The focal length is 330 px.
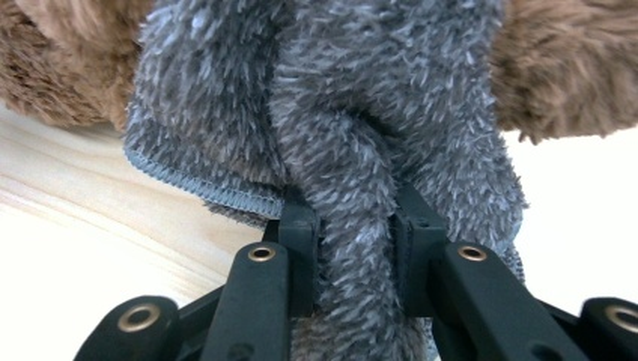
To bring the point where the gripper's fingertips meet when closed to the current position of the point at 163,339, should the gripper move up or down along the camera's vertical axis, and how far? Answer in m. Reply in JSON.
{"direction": "down", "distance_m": 0.018}

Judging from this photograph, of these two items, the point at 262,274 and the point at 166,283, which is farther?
the point at 166,283

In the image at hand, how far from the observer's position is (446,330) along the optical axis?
0.067 meters

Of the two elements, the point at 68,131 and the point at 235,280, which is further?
the point at 68,131

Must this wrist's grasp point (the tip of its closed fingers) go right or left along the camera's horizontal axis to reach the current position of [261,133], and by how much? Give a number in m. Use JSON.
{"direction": "left", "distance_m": 0.024}

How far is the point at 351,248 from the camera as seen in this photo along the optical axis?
0.080 metres

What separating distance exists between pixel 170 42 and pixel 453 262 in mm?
77

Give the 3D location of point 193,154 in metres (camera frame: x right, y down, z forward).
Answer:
(-0.034, -0.007, 0.089)

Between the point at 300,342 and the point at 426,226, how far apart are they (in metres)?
0.043

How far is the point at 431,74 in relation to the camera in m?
0.073

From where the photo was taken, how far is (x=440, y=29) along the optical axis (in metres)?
0.070

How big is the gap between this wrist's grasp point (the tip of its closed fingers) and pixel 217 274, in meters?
0.087

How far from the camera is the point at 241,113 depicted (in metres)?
0.081

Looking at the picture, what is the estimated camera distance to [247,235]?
6.85 inches

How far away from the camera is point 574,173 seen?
210mm

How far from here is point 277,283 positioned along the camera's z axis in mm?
62

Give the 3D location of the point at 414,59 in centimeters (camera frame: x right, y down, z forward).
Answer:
(2.1, -2.7, 7.1)

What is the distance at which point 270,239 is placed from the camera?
0.287ft

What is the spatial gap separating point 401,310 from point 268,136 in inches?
2.18

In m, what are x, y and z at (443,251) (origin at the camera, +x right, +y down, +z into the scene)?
(0.028, 0.016, 0.073)

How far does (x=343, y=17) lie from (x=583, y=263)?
0.653ft

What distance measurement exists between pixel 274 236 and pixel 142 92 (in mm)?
49

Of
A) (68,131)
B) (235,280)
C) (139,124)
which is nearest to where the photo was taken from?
(235,280)

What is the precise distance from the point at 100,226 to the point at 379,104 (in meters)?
0.166

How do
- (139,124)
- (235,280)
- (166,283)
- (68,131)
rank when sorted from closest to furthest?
(235,280) < (139,124) < (166,283) < (68,131)

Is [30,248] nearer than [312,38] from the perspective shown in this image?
No

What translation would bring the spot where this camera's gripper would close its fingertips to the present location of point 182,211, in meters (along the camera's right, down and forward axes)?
(-0.083, 0.008, 0.065)
